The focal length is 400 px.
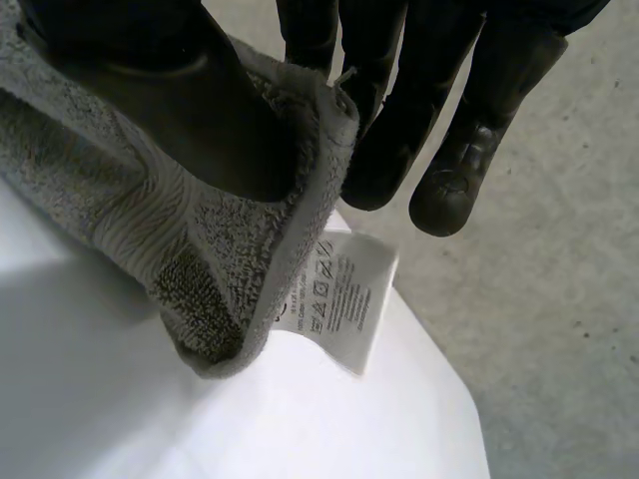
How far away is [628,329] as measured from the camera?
607 millimetres

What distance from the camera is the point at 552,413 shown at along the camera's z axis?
66.0cm

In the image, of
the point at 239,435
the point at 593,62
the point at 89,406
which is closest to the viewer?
the point at 89,406

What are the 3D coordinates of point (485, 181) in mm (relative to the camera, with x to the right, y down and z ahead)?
(272, -88, 628)

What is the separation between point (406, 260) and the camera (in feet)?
2.252

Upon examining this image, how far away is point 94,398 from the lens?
16.4cm

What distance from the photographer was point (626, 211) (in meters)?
0.582

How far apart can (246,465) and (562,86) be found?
2.117 feet

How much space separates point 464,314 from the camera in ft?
2.210

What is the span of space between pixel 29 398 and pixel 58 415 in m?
0.012

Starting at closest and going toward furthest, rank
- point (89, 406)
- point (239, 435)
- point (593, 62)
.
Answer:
point (89, 406), point (239, 435), point (593, 62)

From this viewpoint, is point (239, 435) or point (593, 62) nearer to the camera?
point (239, 435)

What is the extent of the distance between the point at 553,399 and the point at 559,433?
0.063 m

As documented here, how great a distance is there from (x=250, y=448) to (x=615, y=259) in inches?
24.85

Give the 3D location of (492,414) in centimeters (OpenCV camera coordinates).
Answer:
(31.2, 31.5, 68.9)

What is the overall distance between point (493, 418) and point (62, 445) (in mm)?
724

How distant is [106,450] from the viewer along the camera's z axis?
15.5 centimetres

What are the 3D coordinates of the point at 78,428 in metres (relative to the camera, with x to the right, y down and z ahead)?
(-0.093, 0.075, 0.152)

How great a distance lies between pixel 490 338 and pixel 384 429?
402 millimetres

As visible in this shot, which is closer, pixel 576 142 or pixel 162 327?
pixel 162 327

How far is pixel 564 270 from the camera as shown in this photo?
2.031 feet

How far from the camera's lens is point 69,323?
6.98 inches

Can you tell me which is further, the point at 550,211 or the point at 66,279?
the point at 550,211
